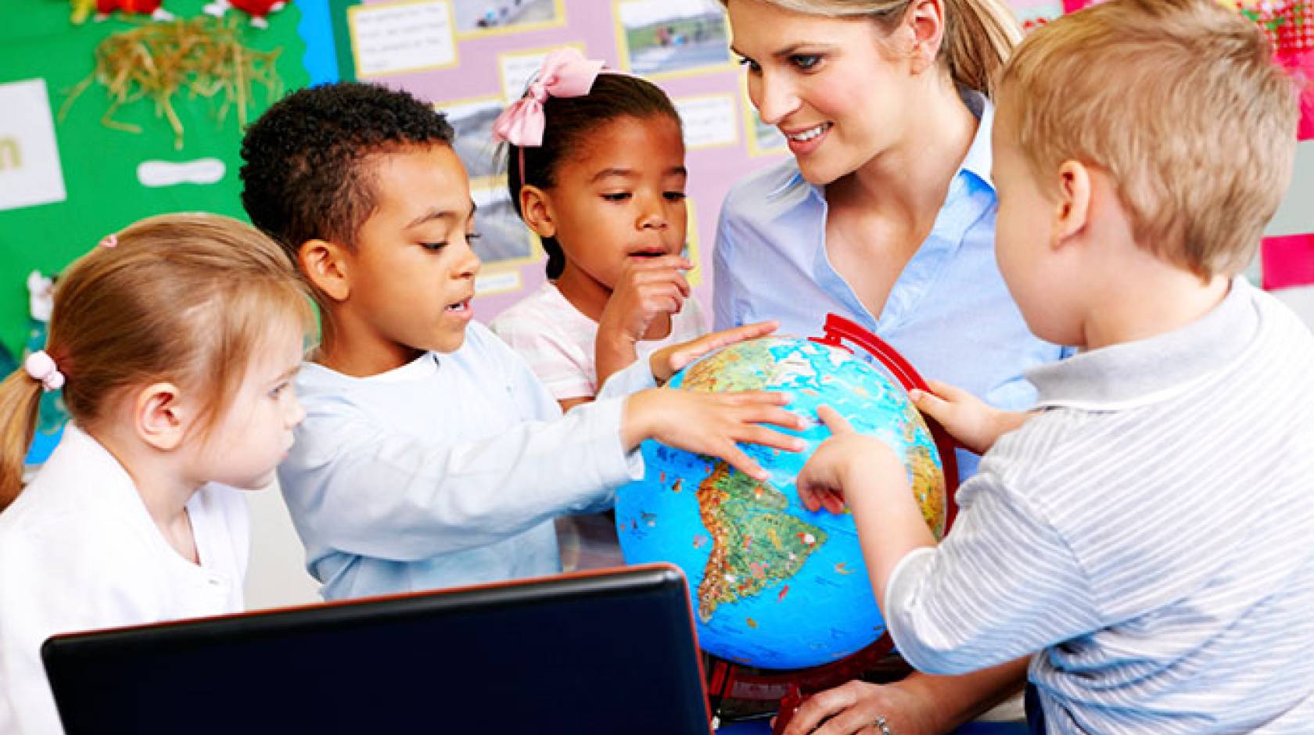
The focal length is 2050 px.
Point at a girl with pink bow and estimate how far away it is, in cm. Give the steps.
Pixel: (597, 238)
Opposite edges: (597, 61), (601, 564)
Span in the image = √((601 − 597)² + (564 − 61)²) = 503 px
True span ≈ 47.8 cm
Distance = focal length × true span / span in the image = 2050 × 47.8 / 503 = 194.8 cm
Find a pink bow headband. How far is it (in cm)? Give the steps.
Pixel: (543, 87)
Opposite edges: (504, 139), (583, 54)
Span in the image = √((583 − 504)² + (139 − 54)²) = 116 px
True span ≈ 10.9 cm
Distance = focal length × true span / span in the image = 2050 × 10.9 / 116 = 192.6 cm
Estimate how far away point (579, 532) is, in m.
1.765
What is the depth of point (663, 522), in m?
1.469
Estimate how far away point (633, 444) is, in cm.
149.1
